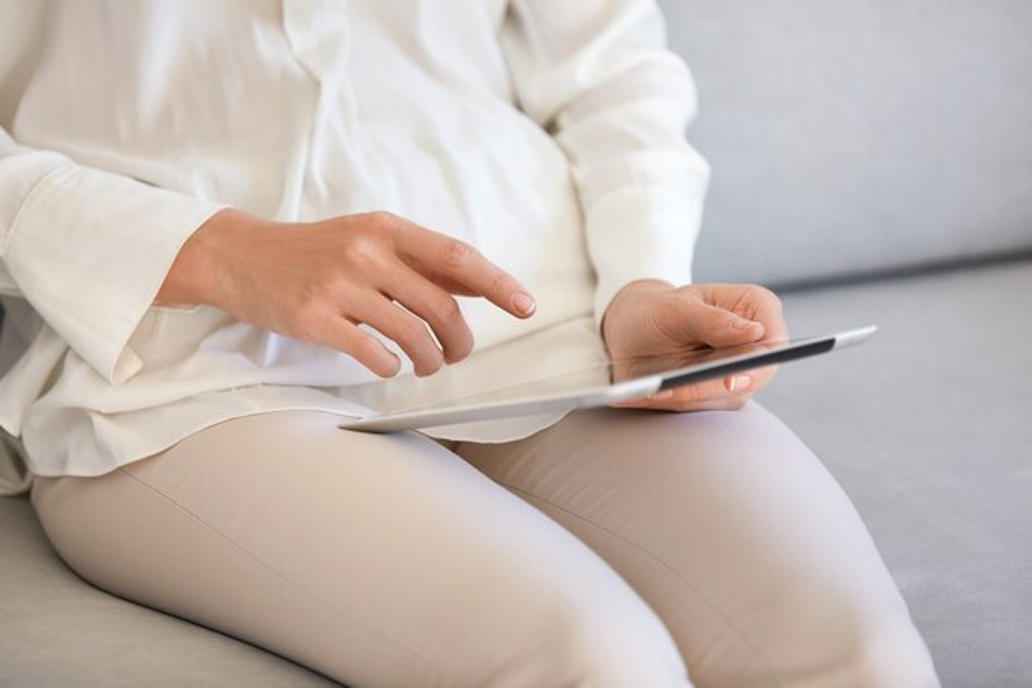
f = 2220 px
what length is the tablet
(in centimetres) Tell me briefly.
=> The physical length of the tablet comes to roughly 25.0cm.
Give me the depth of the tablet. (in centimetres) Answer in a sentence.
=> The distance from the camera to the tablet comes out to 101.4cm.
